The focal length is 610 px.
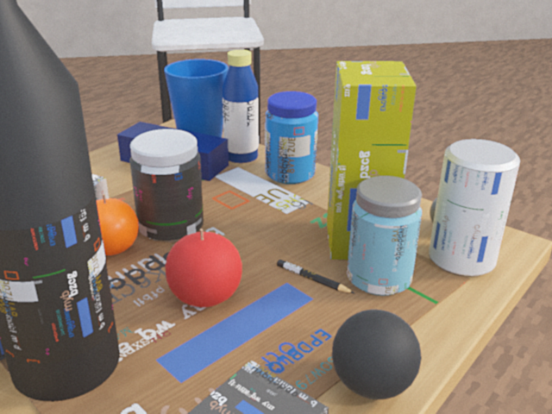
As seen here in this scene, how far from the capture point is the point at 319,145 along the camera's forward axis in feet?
8.61

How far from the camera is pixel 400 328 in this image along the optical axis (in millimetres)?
445

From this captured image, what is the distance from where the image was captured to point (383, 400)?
47.0 centimetres

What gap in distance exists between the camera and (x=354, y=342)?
44.0cm

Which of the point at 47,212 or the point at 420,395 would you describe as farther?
the point at 420,395

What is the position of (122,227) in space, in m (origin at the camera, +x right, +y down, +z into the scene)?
(-0.155, 0.020, 0.604)

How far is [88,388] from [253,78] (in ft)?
1.52

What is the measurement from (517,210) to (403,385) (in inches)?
73.53

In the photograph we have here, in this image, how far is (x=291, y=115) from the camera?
729 millimetres

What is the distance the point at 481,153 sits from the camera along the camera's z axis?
568mm

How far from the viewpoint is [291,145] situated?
0.75 meters

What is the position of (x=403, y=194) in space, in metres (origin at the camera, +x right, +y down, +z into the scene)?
(0.113, -0.011, 0.542)

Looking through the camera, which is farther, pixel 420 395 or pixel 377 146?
pixel 377 146

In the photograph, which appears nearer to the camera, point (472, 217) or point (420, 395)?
point (420, 395)

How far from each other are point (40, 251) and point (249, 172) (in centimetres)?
43.8

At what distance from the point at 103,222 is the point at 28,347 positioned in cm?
18.8

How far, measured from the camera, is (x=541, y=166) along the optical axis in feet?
8.05

